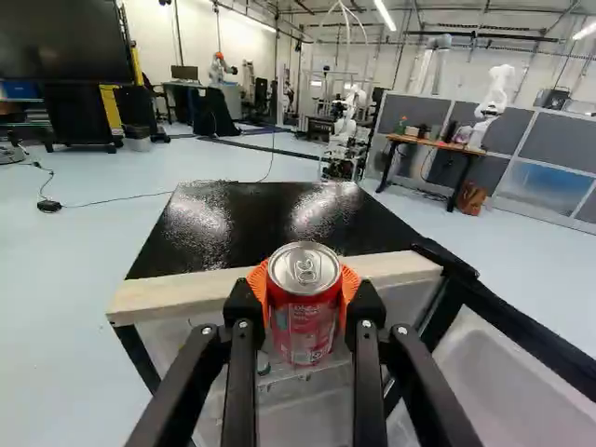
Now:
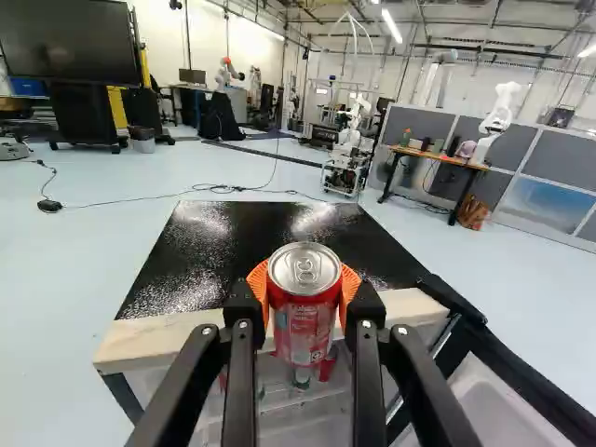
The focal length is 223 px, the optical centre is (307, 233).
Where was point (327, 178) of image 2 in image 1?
[324, 169]
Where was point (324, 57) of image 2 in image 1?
[317, 48]
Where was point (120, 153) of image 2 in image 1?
[116, 152]
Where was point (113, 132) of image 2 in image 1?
[108, 132]
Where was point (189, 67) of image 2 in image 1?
[181, 63]
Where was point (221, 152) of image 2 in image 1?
[217, 148]
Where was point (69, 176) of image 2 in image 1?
[66, 177]
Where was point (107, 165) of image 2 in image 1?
[104, 164]
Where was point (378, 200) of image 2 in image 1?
[376, 190]
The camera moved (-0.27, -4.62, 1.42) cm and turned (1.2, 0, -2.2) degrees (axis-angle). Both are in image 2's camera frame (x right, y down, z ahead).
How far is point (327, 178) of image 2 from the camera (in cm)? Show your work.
In image 1: (324, 169)
Lens distortion: small
Without the rotation = (324, 169) rotated by (-1.2, 0, 2.2) degrees = (326, 175)
Shift in y = 175 - 178 = -3 px, too small to triangulate
Estimated depth ≈ 313.8 cm
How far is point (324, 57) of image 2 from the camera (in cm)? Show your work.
In image 1: (317, 48)
Lens distortion: small
Without the rotation = (317, 48) rotated by (-1.2, 0, 2.2) degrees = (324, 56)
Shift in y = 56 - 57 = -1 px, too small to triangulate
Estimated depth ≈ 680.0 cm
